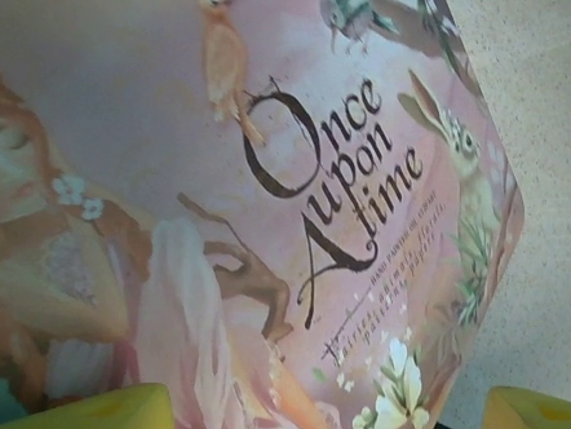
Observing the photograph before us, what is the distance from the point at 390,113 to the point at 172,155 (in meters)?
0.08

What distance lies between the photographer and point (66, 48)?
0.328 feet

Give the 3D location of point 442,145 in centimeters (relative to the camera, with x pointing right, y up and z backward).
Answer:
(5.6, 2.5, -17.7)

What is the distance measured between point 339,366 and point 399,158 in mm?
68

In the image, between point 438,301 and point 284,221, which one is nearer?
point 284,221

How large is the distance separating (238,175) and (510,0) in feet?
1.52

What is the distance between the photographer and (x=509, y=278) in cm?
42.6

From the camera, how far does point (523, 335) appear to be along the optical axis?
0.44 metres

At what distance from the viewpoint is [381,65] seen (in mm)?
161

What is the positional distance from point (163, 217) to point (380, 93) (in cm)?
8.4

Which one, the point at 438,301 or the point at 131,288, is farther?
the point at 438,301

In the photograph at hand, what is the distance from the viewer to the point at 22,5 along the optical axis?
94 mm

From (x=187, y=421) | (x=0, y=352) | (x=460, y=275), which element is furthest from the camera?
(x=460, y=275)

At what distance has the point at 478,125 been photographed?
7.70 inches

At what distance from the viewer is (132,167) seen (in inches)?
4.22

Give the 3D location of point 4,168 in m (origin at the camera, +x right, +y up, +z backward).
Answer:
(-0.049, 0.008, -0.091)

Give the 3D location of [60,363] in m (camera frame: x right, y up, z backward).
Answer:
(-0.041, -0.027, -0.093)

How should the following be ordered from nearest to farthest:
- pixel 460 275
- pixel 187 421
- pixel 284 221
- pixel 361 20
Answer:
pixel 187 421 → pixel 284 221 → pixel 361 20 → pixel 460 275

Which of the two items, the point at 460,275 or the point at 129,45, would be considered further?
the point at 460,275

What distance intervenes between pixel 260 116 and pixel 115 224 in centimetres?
4.7

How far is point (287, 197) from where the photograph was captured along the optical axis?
13.2 centimetres

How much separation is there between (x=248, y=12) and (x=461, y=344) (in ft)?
0.45

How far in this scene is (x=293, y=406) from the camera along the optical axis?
128 mm
